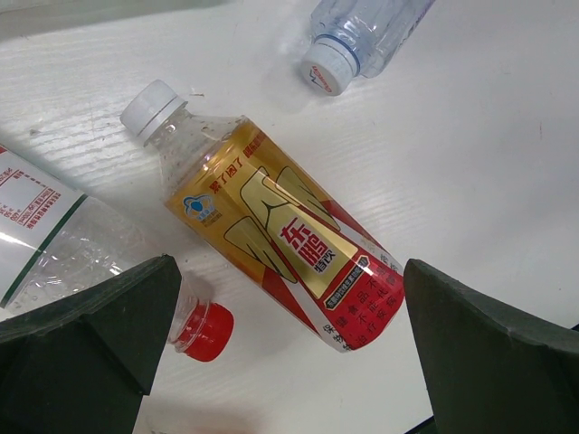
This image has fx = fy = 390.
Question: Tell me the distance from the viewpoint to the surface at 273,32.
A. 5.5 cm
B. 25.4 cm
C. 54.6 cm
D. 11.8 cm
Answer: B

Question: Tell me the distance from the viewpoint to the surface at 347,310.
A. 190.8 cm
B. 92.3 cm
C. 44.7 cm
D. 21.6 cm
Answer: D

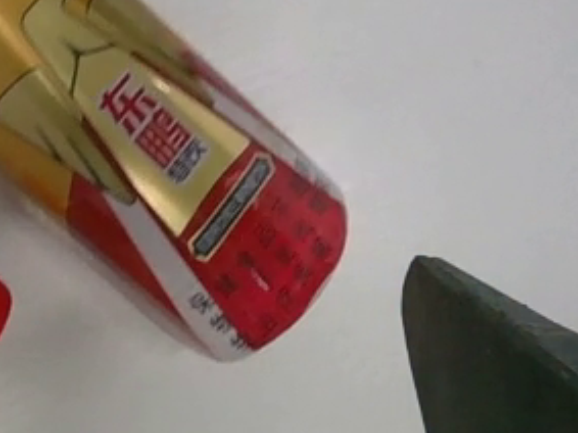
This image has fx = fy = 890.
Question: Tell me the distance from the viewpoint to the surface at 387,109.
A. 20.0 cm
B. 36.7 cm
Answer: B

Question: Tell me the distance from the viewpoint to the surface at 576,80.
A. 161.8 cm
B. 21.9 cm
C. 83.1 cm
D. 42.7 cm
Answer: D

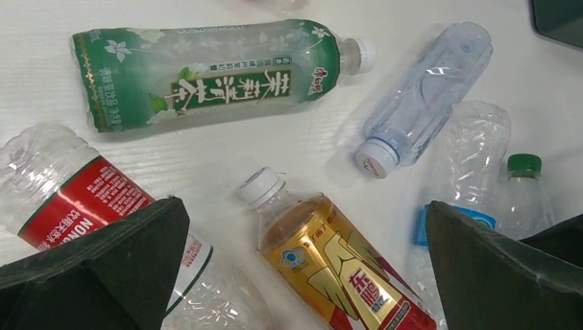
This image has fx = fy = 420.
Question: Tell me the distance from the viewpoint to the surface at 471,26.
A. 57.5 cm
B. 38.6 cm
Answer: B

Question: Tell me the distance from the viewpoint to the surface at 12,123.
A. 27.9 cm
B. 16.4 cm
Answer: A

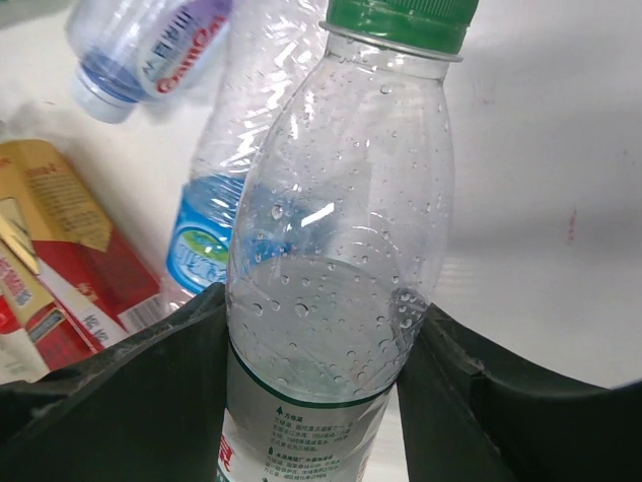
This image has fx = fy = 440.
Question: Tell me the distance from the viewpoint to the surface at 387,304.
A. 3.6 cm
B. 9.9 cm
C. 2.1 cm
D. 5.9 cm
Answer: B

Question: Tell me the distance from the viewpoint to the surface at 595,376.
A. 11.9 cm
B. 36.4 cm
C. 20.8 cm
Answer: C

